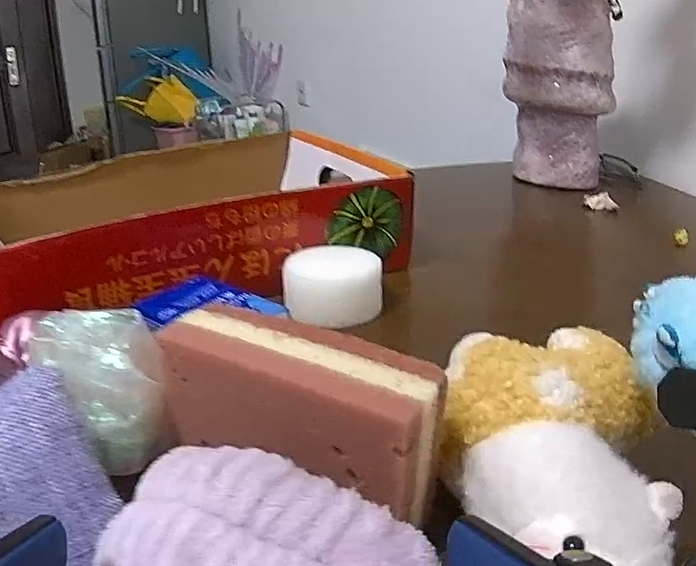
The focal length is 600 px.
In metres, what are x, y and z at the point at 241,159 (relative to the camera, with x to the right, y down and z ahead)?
(-0.102, -0.124, 0.580)

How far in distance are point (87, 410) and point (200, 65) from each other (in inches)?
101.37

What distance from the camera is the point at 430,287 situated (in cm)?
41.2

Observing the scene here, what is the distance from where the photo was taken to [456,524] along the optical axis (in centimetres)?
13.7

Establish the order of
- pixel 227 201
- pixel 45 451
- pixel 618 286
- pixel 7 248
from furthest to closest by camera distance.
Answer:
pixel 618 286
pixel 227 201
pixel 7 248
pixel 45 451

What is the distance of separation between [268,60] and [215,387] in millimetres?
2170

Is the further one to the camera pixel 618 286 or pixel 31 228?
pixel 31 228

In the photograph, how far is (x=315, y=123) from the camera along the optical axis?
190.9 cm

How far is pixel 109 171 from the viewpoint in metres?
0.525

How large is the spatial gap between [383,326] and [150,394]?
6.91 inches

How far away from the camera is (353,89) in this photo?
162.6cm

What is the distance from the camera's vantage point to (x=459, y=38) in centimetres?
115.8

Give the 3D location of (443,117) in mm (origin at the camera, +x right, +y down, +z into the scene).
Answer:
(215, -366, 1281)

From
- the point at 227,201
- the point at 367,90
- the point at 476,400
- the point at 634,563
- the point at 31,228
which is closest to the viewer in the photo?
the point at 634,563

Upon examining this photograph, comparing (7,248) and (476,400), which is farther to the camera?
(7,248)

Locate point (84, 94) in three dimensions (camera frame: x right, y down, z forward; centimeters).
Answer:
(-200.0, -155.5, 424.5)

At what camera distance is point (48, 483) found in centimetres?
16.9

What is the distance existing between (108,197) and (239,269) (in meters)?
0.234

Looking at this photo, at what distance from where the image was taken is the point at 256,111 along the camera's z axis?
2.009 metres

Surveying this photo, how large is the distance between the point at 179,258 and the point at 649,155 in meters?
0.716

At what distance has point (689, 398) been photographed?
16.7 cm

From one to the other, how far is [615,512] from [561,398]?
48mm

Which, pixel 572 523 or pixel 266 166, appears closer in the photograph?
pixel 572 523
